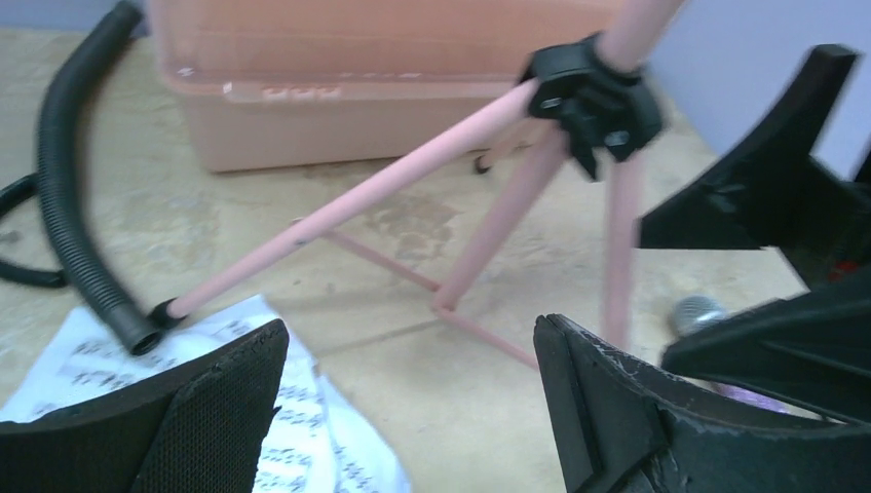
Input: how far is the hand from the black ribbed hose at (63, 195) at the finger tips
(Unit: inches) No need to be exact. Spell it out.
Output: thirteen inches
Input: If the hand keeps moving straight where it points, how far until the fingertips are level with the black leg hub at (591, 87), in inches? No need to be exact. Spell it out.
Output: three inches
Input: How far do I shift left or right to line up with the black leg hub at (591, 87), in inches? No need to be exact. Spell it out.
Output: three inches right
